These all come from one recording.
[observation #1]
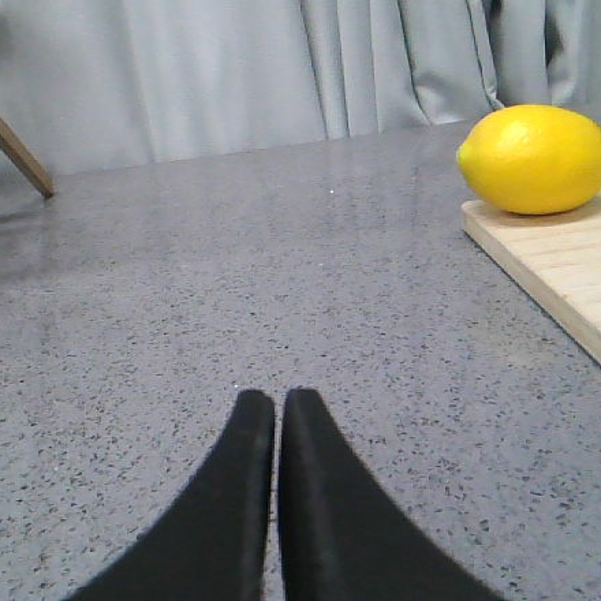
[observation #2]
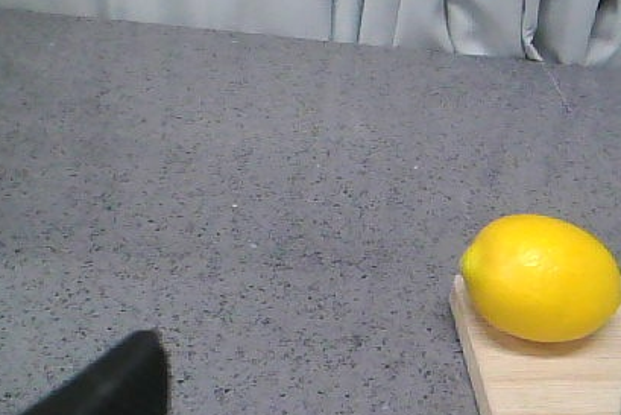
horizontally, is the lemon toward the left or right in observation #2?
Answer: right
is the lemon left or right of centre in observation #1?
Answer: right
